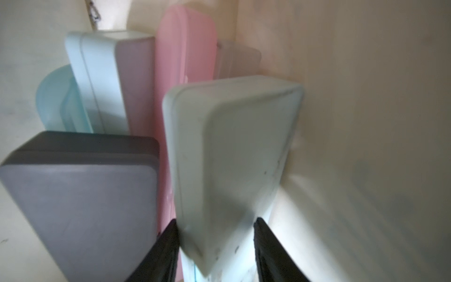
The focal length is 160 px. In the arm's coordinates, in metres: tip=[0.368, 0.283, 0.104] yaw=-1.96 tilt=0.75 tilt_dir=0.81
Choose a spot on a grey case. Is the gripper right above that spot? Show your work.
Grey case: at (80, 195)
Going straight down, the gripper lands at: (220, 228)
Error right in the image ≈ -0.056 m
Error up in the image ≈ 0.023 m
Image right, in the arm's axes = (cos(yaw), sin(yaw)) = (cos(-1.96), sin(-1.96)) = (-0.379, -0.925)
Image up, in the arm's axes = (-sin(yaw), cos(yaw)) = (0.925, -0.379)
Move = error right · image right + error up · image up = -0.056 · (-0.379, -0.925) + 0.023 · (0.925, -0.379) = (0.042, 0.043) m
Target = tip + move = (0.368, 0.283) + (0.042, 0.043) = (0.410, 0.326) m
Length of the move = √(0.042² + 0.043²) = 0.060 m
Lined up (within 0.02 m)? 0.060 ≥ 0.02, so no
